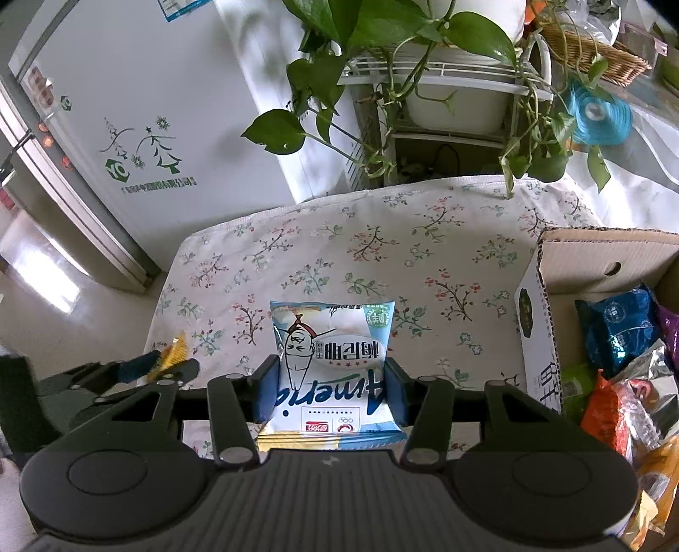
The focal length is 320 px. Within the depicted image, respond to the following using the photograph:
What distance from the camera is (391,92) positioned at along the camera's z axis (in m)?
0.247

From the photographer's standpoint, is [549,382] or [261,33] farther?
[261,33]

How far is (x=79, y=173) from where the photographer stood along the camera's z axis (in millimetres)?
482

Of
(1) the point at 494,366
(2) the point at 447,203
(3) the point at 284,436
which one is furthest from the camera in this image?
(2) the point at 447,203

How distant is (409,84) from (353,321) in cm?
24.2

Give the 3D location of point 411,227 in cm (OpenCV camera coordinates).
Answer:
(8.8, -7.0, 33.6)

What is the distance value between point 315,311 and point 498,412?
0.081m

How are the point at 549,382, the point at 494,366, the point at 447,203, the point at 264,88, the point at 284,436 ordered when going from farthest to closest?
the point at 447,203
the point at 264,88
the point at 494,366
the point at 549,382
the point at 284,436

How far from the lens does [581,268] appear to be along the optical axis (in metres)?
0.195

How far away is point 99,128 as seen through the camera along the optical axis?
348 mm

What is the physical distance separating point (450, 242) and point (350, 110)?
1.126 feet

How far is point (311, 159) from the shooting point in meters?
0.401

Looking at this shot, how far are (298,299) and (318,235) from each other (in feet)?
0.296

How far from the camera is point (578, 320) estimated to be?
210mm

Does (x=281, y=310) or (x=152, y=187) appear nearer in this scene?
(x=281, y=310)

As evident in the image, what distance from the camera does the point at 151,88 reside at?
27.2cm

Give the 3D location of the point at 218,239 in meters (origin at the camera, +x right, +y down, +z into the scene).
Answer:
(-0.151, -0.069, 0.403)

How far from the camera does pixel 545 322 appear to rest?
17.3 cm

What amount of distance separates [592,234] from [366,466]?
233mm

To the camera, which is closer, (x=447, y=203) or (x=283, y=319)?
(x=283, y=319)

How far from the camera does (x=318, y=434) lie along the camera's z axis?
0.405ft

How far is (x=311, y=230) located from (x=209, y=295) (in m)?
0.141

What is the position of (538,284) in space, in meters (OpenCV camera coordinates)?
(0.145, -0.004, 0.186)
